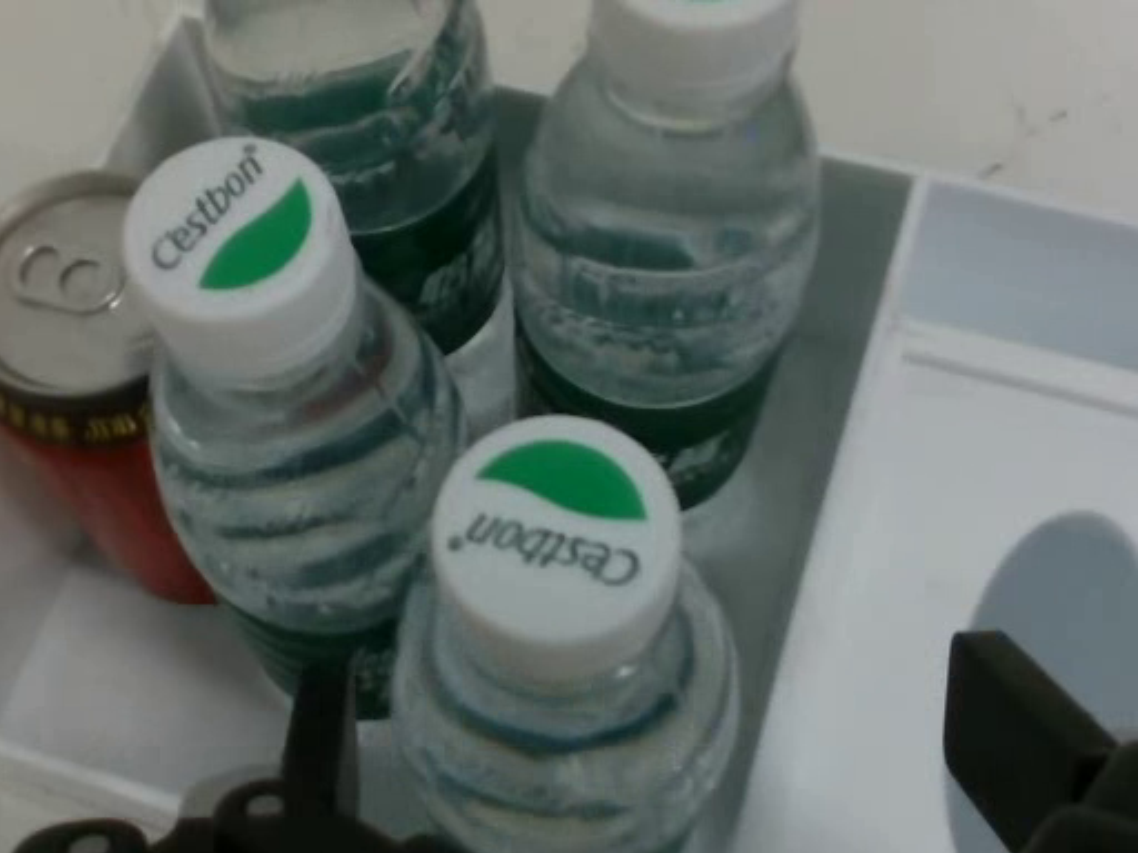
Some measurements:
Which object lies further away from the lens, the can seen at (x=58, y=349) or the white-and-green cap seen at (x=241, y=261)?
The can

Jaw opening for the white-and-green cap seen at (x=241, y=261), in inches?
1.2 in

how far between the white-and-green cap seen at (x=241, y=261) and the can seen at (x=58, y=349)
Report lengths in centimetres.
9.1 cm

